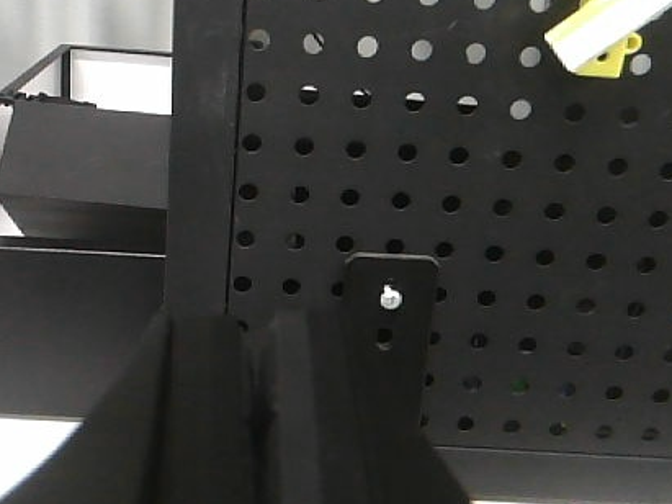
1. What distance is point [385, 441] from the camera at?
The camera is 3.3 inches from point [385, 441].
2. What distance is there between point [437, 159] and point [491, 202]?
About 0.9 inches.
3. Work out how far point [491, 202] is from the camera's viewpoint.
Somewhere near 9.9 inches.
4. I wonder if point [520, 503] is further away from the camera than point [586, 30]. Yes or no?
yes
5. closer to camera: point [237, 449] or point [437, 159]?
That's point [237, 449].
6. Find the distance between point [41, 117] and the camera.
The depth is 11.5 inches.
